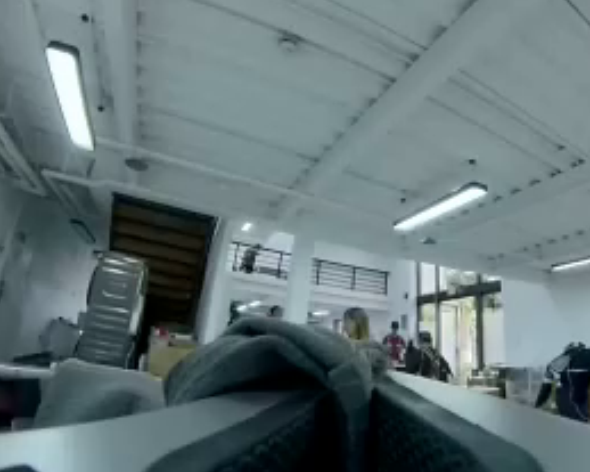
Input: Tell me the distance from the viewpoint to the spot at pixel [340, 128]. Give it in meters. Number only.
Output: 2.64
Input: what is distance of the spot at pixel [545, 181] to the camera
Give it in meters. Number only.
Output: 2.73
Input: In three-dimensional space, how far apart are the spot at pixel [402, 156] and the spot at pixel [468, 190]? Give it in meters. Number only.
Output: 0.66
